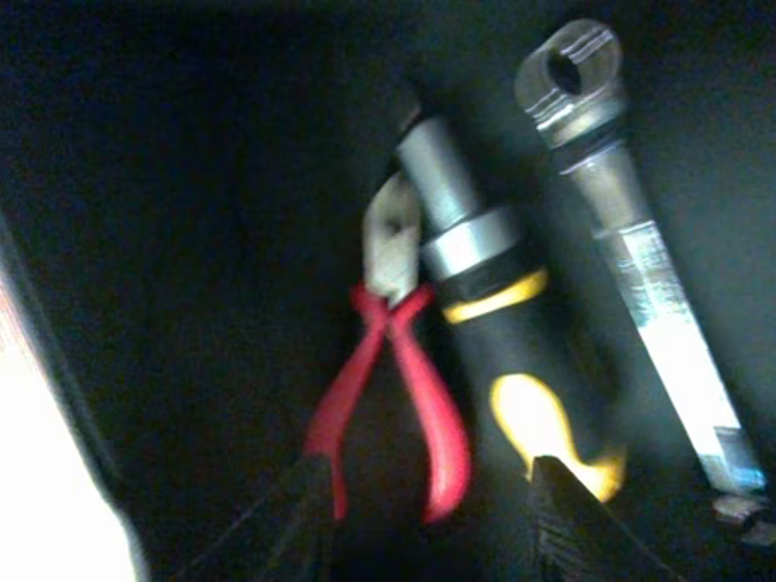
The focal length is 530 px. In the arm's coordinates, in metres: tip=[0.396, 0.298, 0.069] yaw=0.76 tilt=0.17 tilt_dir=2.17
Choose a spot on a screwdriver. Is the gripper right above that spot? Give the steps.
Screwdriver: pixel (548, 404)
Where the gripper would land: (425, 363)
Gap right in the picture ≈ 0.031 m
Gap up in the picture ≈ -0.005 m
Picture right, in the arm's axes = (cos(yaw), sin(yaw)) = (cos(0.76), sin(0.76)) = (0.725, 0.689)
Picture up, in the arm's axes = (-sin(yaw), cos(yaw)) = (-0.689, 0.725)
Move = gap right × picture right + gap up × picture up = 0.031 × (0.725, 0.689) + (-0.005) × (-0.689, 0.725) = (0.026, 0.018) m
Goal = tip + move = (0.396, 0.298) + (0.026, 0.018) = (0.422, 0.316) m
Length of the move = √(0.026² + 0.018²) = 0.032 m
Lined up (within 0.02 m)? 0.032 ≥ 0.02, so no
